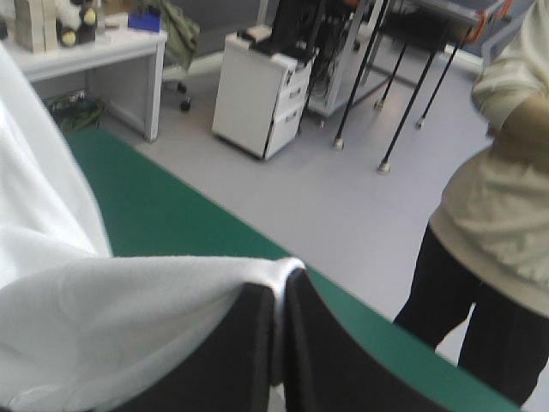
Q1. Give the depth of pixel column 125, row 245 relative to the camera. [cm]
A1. About 77.1 centimeters.

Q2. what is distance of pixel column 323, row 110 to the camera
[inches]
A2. About 124.1 inches.

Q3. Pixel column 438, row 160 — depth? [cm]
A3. About 317.8 centimeters.

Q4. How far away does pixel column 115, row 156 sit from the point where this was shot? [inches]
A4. About 38.5 inches.

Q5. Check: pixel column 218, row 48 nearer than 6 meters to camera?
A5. Yes.

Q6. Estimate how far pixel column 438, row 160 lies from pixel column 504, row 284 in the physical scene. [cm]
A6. About 243.7 centimeters.

